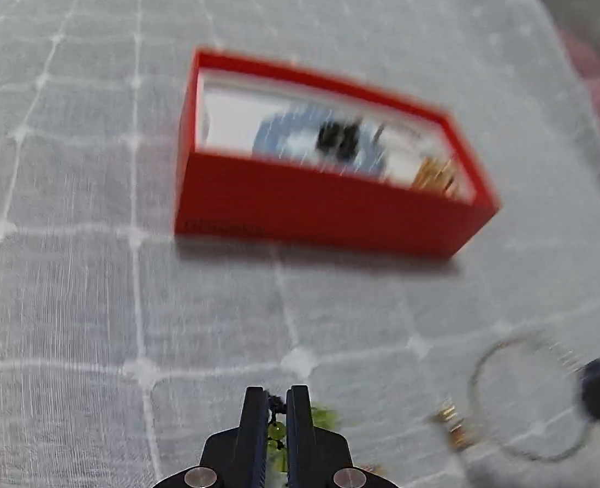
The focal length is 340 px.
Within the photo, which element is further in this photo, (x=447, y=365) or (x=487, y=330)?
(x=487, y=330)

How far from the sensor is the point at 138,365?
140 millimetres

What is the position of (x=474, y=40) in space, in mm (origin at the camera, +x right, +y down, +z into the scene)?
(296, -352, 553)

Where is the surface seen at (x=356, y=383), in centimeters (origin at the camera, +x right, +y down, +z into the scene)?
(2.7, 6.3, 17.0)

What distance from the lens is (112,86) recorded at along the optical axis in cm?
23.2

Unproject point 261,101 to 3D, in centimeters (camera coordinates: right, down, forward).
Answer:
(-2.1, -8.1, 21.1)

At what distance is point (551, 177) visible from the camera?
0.431 meters

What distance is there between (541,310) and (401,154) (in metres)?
0.164

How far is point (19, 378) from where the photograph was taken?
4.59 inches

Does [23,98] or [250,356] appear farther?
[23,98]

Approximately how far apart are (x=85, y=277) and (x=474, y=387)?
0.207 metres

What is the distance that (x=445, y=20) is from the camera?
544 millimetres

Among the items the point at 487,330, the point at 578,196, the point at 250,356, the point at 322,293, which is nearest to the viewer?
the point at 250,356

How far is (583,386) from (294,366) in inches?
4.81

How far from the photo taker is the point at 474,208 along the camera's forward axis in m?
0.206

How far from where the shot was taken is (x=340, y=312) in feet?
0.630

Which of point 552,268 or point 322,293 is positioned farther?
point 552,268

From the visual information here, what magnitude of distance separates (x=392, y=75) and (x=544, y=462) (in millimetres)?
408

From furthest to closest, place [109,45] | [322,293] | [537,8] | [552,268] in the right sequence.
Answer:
[537,8]
[552,268]
[109,45]
[322,293]

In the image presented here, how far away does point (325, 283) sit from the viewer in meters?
0.199

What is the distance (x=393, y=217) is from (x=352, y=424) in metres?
0.106

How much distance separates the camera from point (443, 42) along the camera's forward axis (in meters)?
0.521

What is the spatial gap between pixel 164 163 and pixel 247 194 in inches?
2.64
